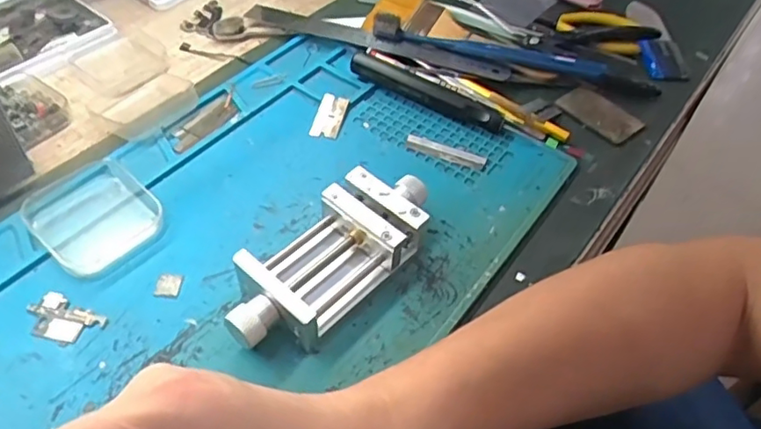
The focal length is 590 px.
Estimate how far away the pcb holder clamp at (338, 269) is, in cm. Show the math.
Edges: (235, 340), (411, 174)
Physical span parallel to the image plane ≈ 13.4 cm
Span in the image = √((411 - 235)² + (340 - 174)²) = 242 px
Distance from the camera = focal length · physical span / span in the image = 590 · 13.4 / 242 = 32.7 cm
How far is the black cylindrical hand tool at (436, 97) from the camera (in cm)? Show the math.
Edges: (351, 59), (502, 127)
Physical span parallel to the image plane ≈ 12.4 cm
Span in the image = √((502 - 351)² + (127 - 59)²) = 166 px
Distance from the camera = focal length · physical span / span in the image = 590 · 12.4 / 166 = 44.1 cm
